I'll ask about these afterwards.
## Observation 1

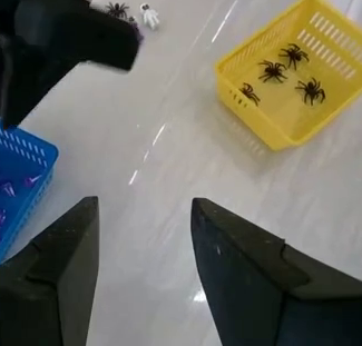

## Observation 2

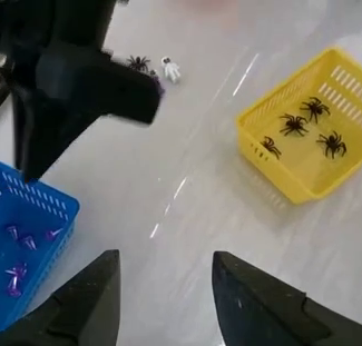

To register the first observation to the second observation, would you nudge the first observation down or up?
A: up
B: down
B: down

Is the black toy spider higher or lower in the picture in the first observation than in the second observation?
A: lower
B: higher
B: higher

